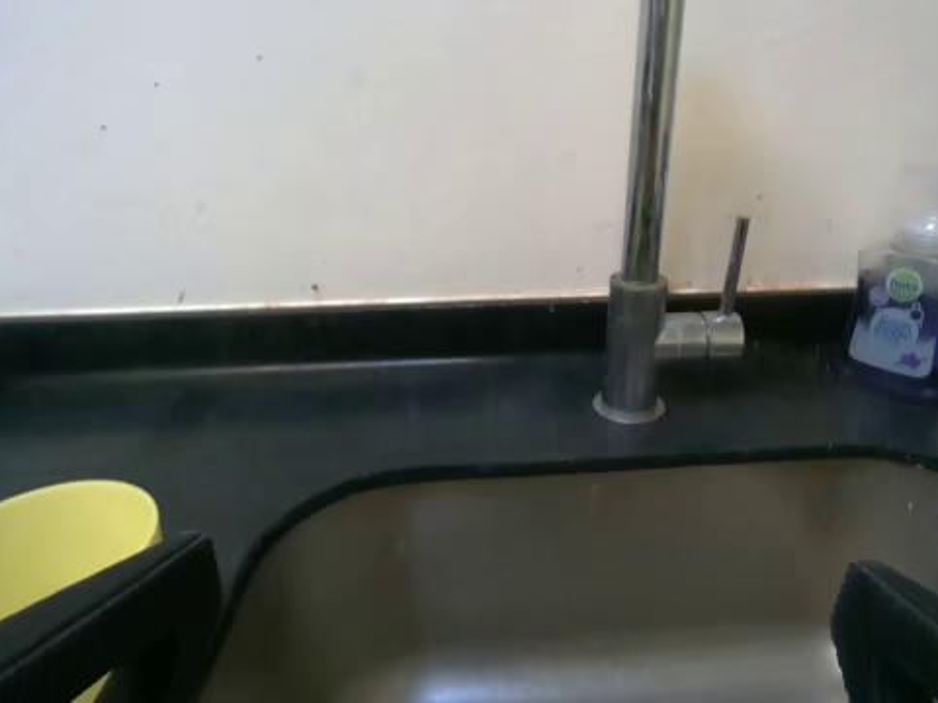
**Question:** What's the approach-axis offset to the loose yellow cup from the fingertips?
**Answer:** 3.6 inches

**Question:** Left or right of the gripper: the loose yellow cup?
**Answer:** left

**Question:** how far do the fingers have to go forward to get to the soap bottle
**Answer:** 13.6 inches

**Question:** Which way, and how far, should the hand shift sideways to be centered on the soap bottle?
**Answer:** 10.6 inches right

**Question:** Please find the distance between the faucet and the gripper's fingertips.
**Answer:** 12.2 inches

